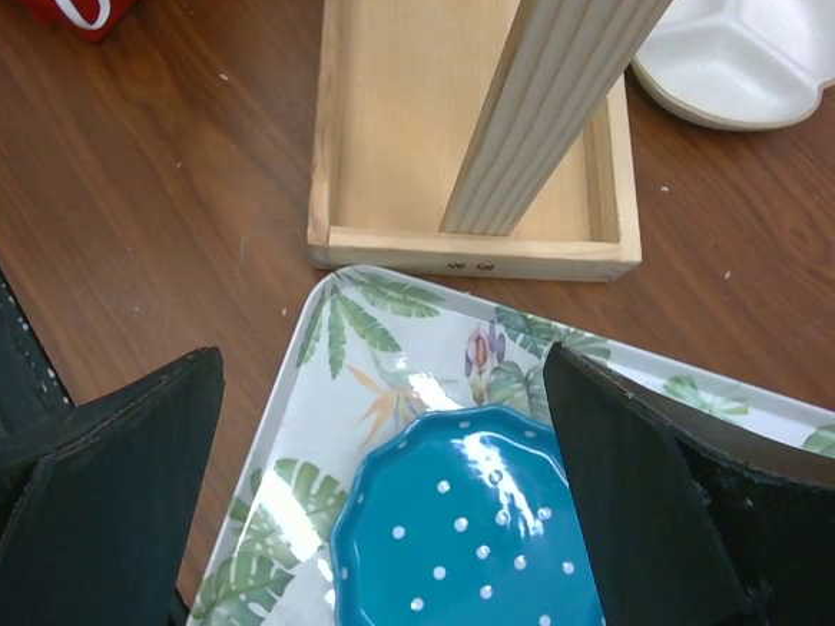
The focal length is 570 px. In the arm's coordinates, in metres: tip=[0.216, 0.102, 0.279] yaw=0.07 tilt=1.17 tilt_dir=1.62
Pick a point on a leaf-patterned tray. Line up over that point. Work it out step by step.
Leaf-patterned tray: at (387, 347)
Spot straight below the gripper: (372, 422)
Gap right in the image ~ 0.011 m
Gap up in the image ~ 0.054 m
Image right, in the arm's axes = (cos(yaw), sin(yaw)) = (cos(0.07), sin(0.07)) = (0.998, 0.070)
Image up, in the arm's axes = (-sin(yaw), cos(yaw)) = (-0.070, 0.998)
Move = gap right * image right + gap up * image up = 0.011 * (0.998, 0.070) + 0.054 * (-0.070, 0.998) = (0.007, 0.055) m
Goal = tip + move = (0.216, 0.102) + (0.007, 0.055) = (0.223, 0.157) m
Length of the move = sqrt(0.007**2 + 0.055**2) = 0.055 m
Already lined up (within 0.02 m)? 0.055 >= 0.02, so no
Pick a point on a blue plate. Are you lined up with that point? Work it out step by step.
Blue plate: at (457, 532)
Spot straight below the gripper: (372, 422)
Gap right in the image ~ 0.057 m
Gap up in the image ~ -0.072 m
Image right, in the arm's axes = (cos(yaw), sin(yaw)) = (cos(0.07), sin(0.07)) = (0.998, 0.070)
Image up, in the arm's axes = (-sin(yaw), cos(yaw)) = (-0.070, 0.998)
Move = gap right * image right + gap up * image up = 0.057 * (0.998, 0.070) + (-0.072) * (-0.070, 0.998) = (0.062, -0.068) m
Goal = tip + move = (0.216, 0.102) + (0.062, -0.068) = (0.278, 0.034) m
Length of the move = sqrt(0.062**2 + (-0.068)**2) = 0.092 m
Lined up (within 0.02 m)? 0.092 >= 0.02, so no
